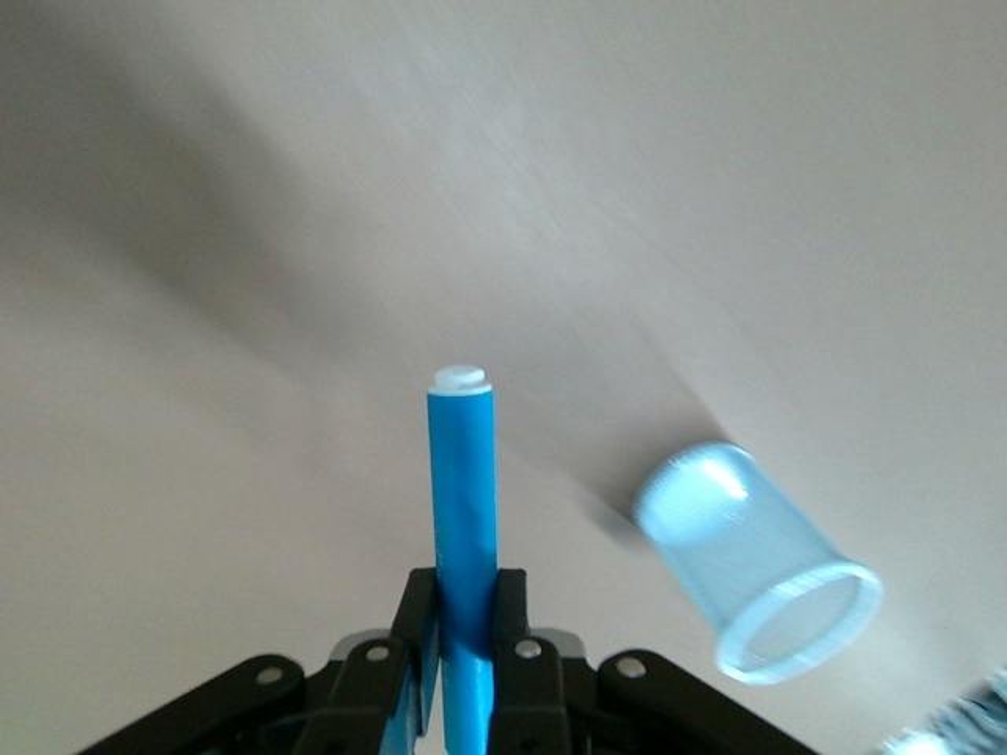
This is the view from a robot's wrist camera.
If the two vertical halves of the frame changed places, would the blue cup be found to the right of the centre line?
no
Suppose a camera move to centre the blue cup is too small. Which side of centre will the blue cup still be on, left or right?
right
